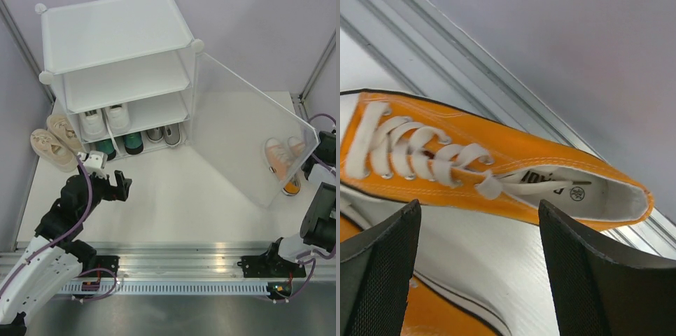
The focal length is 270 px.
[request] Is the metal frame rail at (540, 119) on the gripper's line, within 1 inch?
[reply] nope
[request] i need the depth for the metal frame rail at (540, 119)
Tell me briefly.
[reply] Its depth is about 9.4 inches.
